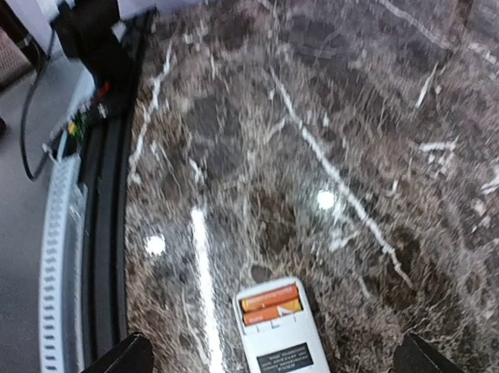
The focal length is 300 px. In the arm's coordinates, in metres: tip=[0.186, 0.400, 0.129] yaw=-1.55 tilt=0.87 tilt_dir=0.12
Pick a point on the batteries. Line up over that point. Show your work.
Batteries: pixel (271, 304)
Going straight down, the gripper lands at: (295, 340)
Offset right in the image ≈ -0.017 m
Offset up in the image ≈ 0.026 m
Image right, in the arm's axes = (cos(yaw), sin(yaw)) = (cos(-1.55), sin(-1.55)) = (0.021, -1.000)
Image up, in the arm's axes = (-sin(yaw), cos(yaw)) = (1.000, 0.021)
Move = offset right * image right + offset up * image up = -0.017 * (0.021, -1.000) + 0.026 * (1.000, 0.021) = (0.026, 0.018) m
Goal = tip + move = (0.186, 0.400) + (0.026, 0.018) = (0.212, 0.418) m
Length of the move = sqrt(0.026^2 + 0.018^2) = 0.032 m
Lined up before moving (within 0.02 m)? 0.032 >= 0.02, so no
